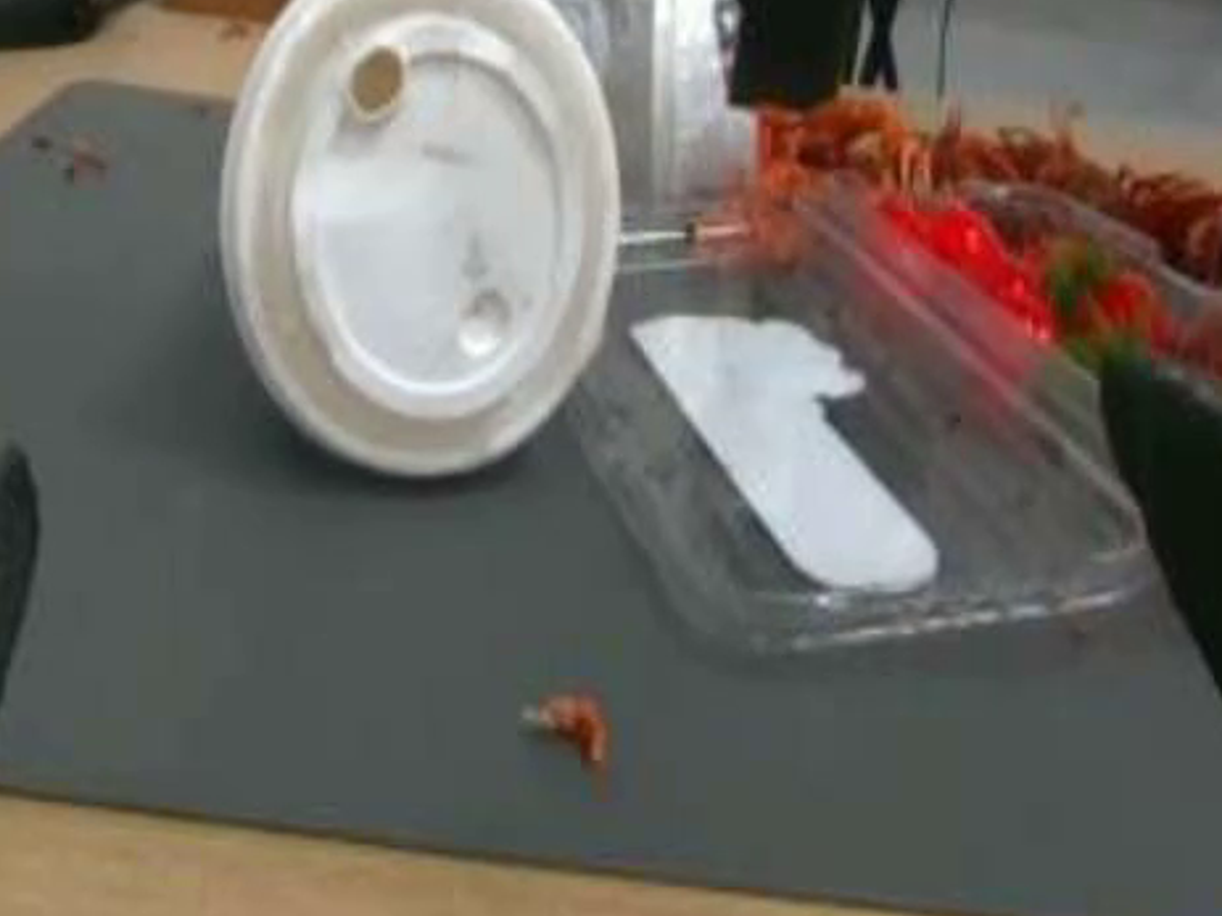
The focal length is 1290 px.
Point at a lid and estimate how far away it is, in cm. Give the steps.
Pixel: (423, 188)
Endpoints: (223, 208), (618, 208)
Size in the image = 618 - 223 = 395 px
Physical size ~ 8.8 cm
Depth = focal length * physical size / size in the image = 1290 * 8.8 / 395 = 28.7 cm
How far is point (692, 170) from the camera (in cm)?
42.9
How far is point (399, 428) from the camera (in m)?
0.283
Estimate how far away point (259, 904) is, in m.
0.186
